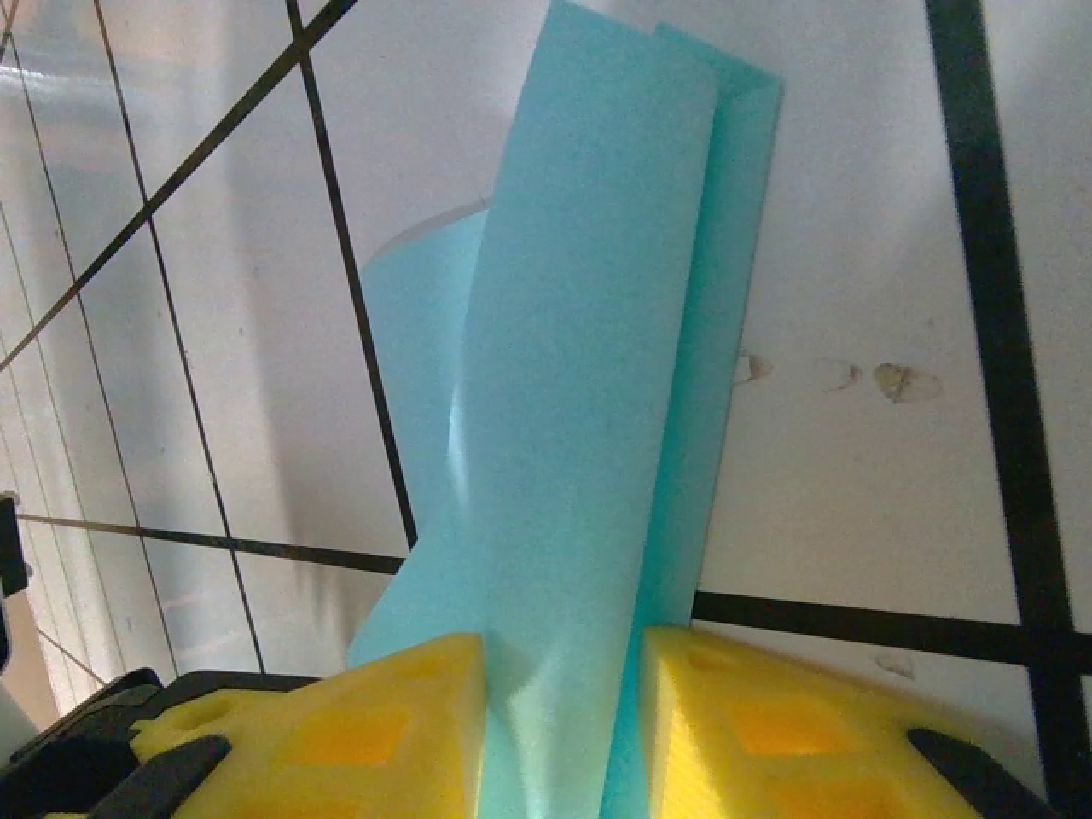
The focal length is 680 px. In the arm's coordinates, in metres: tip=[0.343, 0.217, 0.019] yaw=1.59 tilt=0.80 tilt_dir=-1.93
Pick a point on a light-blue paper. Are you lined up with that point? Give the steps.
Light-blue paper: at (555, 331)
Where the gripper would land if lowered straight down: (560, 665)
Error right in the image ≈ 0.001 m
Error up in the image ≈ 0.046 m
Image right, in the arm's axes = (cos(yaw), sin(yaw)) = (cos(1.59), sin(1.59)) = (-0.019, 1.000)
Image up, in the arm's axes = (-sin(yaw), cos(yaw)) = (-1.000, -0.019)
Move = error right × image right + error up × image up = 0.001 × (-0.019, 1.000) + 0.046 × (-1.000, -0.019) = (-0.046, 0.000) m
Goal = tip + move = (0.343, 0.217) + (-0.046, 0.000) = (0.297, 0.217) m
Distance to move = √((-0.046)² + 0.000²) = 0.046 m
Lined up (within 0.02 m)? 0.046 ≥ 0.02, so no
